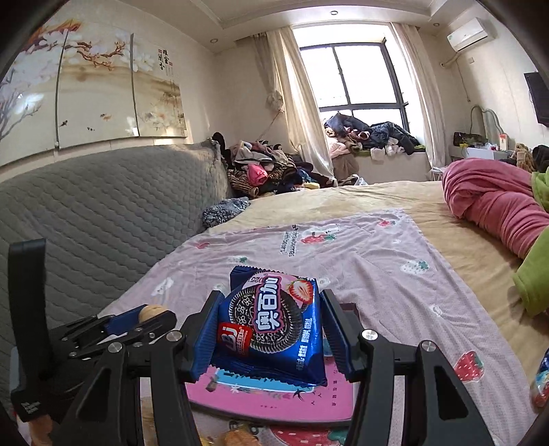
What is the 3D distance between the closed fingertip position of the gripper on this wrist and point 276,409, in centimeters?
22.6

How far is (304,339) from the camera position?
0.283 feet

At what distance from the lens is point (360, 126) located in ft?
8.062

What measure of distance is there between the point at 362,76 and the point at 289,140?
184.5 cm

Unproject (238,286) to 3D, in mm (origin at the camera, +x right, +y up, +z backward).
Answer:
(-19, -26, -113)

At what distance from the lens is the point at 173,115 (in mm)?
1377

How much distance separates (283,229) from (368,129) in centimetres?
248.8

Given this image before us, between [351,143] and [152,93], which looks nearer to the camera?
[152,93]

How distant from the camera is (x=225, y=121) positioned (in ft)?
7.694

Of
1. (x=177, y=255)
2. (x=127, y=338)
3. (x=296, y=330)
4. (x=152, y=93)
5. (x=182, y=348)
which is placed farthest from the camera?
(x=152, y=93)

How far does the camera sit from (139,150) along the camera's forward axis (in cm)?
93.3

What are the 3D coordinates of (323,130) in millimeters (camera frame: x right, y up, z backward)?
(597, 1281, -2185)

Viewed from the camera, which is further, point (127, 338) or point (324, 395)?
point (324, 395)

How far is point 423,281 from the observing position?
0.378 metres

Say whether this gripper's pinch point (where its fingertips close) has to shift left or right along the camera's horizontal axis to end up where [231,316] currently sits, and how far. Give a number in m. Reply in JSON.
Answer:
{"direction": "left", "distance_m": 0.022}

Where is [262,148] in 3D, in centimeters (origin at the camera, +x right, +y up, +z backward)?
(-10.1, 92.1, -197.5)

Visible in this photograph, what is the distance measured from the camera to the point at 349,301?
39.3 cm

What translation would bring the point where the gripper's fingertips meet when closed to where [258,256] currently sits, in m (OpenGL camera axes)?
(-0.046, -0.016, -0.540)

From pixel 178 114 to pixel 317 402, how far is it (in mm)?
1973

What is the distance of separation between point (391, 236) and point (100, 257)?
101.7 centimetres

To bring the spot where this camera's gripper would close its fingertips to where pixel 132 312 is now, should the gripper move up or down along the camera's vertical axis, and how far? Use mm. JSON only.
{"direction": "down", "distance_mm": 37}

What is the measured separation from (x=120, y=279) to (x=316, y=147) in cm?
228.7

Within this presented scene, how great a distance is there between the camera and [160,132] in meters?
1.242

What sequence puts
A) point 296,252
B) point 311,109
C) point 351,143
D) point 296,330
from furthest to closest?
point 351,143 > point 311,109 > point 296,252 > point 296,330

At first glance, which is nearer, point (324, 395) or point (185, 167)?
point (324, 395)

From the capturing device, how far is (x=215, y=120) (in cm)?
209.1

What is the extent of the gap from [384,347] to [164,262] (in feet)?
2.723
